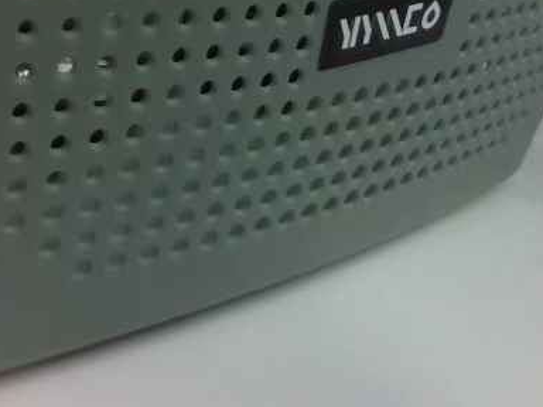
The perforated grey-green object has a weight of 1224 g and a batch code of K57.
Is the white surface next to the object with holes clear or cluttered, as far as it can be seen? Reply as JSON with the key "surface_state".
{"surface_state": "clear"}
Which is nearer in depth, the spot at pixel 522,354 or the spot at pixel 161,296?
the spot at pixel 161,296
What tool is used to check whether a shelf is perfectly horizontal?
A spirit level
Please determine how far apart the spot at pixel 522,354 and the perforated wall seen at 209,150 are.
approximately 14.6 centimeters
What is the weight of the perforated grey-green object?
The perforated grey-green object weighs 1224 g.
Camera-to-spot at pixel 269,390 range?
approximately 26.9 centimeters
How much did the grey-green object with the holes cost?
The photo can't show what it cost, so I can't tell.
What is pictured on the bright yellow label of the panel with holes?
The label isn't yellow; it is dark with pale lettering.
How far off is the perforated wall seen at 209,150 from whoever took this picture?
approximately 23.9 centimeters
